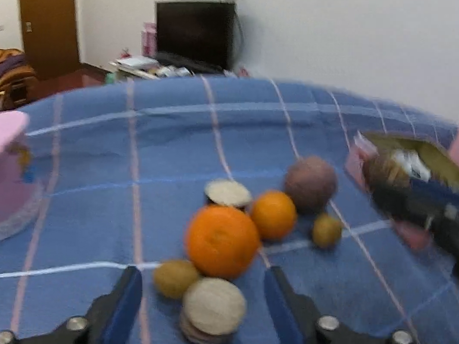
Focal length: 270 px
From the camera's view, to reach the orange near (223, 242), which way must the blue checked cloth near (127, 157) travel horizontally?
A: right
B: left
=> A
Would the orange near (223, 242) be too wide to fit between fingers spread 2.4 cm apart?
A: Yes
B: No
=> A
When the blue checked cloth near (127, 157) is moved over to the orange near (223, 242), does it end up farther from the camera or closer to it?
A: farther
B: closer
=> B
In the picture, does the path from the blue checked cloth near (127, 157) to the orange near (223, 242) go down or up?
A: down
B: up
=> A
